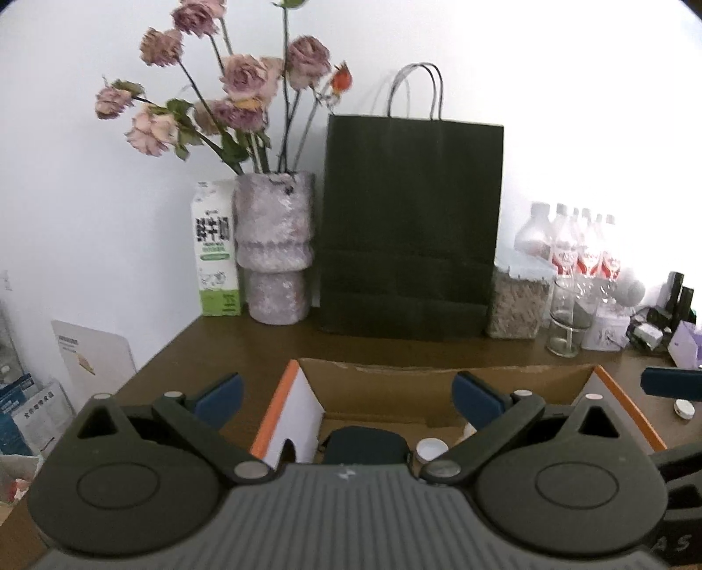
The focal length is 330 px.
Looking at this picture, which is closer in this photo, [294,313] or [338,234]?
[338,234]

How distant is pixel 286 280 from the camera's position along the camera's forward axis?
1.665 ft

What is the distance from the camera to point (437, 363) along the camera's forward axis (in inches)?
17.13

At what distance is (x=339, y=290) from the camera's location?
1.610 ft

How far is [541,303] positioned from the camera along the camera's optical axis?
18.15 inches

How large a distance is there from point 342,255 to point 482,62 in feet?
1.392

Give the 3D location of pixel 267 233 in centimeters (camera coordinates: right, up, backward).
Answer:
(-11.7, 8.6, -46.2)

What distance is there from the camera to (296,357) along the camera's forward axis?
0.445m

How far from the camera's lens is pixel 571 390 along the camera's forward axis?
0.965 feet

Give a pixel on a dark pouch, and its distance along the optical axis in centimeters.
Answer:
(363, 444), 25.9 centimeters

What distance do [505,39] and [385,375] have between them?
1.949ft

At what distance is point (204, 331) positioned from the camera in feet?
1.630

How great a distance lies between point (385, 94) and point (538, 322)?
0.457 meters

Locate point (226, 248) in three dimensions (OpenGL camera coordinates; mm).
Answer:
(-203, 74, -513)

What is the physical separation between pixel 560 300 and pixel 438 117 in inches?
14.65

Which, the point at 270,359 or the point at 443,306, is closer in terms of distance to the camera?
the point at 270,359

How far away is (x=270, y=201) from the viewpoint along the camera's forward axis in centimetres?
44.6

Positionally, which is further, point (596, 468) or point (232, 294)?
point (232, 294)
